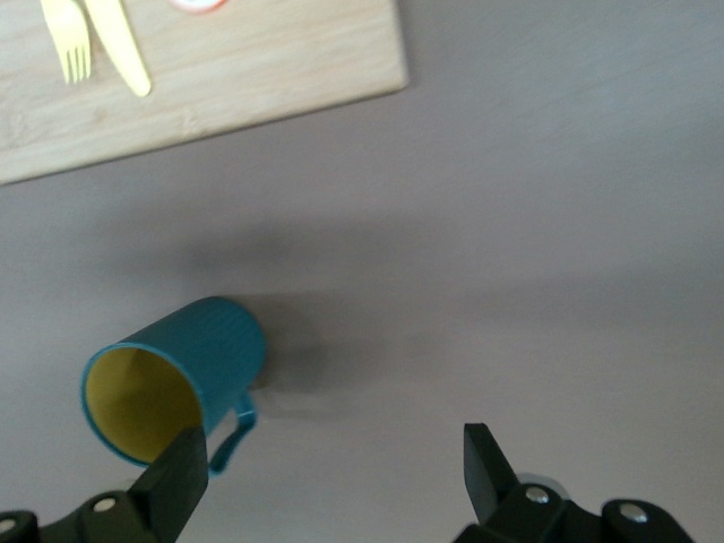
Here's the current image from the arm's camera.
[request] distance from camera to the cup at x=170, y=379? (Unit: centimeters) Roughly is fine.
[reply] 32
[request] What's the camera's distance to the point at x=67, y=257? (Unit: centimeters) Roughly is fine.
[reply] 34
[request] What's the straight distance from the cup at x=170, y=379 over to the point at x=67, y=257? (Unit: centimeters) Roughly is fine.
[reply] 13
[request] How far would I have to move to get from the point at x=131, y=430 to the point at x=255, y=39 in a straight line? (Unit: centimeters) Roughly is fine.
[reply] 25
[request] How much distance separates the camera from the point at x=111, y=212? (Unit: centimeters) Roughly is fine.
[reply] 32
